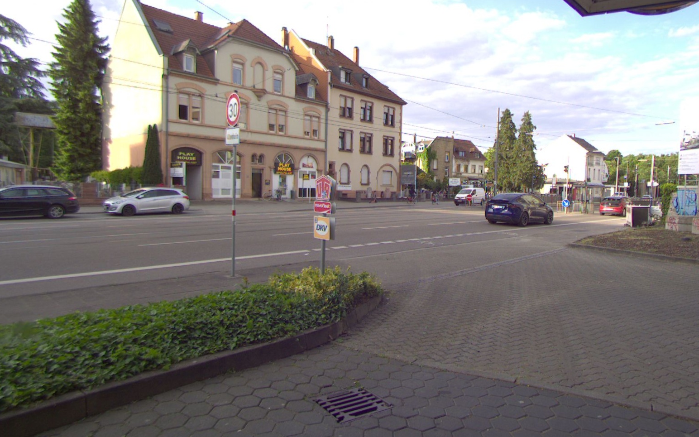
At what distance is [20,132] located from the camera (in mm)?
62344

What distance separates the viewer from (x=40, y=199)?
72.0 ft

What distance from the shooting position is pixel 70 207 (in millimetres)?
22673

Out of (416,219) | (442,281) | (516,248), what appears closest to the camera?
(442,281)

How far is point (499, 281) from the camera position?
811 centimetres

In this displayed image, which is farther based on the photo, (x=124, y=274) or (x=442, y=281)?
(x=124, y=274)

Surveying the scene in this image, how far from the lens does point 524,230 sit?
61.6 ft

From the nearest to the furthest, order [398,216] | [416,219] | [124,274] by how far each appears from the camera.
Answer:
[124,274] → [416,219] → [398,216]

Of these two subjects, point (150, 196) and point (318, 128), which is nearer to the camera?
point (150, 196)

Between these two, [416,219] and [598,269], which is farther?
[416,219]

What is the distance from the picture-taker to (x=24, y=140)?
65.2 meters

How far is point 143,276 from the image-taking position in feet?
29.1

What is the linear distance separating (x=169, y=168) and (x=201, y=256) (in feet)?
80.7

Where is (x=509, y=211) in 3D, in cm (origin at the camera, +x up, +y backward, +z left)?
(34, -2153, -792)

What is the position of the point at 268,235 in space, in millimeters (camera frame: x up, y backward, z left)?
(-531, -15029, 2648)

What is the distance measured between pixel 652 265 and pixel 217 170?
33163 mm

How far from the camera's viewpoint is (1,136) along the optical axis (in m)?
62.4

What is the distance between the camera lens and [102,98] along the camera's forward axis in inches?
1621

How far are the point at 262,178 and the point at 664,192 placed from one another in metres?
30.1

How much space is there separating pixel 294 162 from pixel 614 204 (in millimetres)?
27458

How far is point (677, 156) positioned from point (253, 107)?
3111 cm

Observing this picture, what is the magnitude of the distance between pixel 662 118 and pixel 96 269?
5075 centimetres

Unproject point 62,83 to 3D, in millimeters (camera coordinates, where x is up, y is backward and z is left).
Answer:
(11237, -40096, 24634)
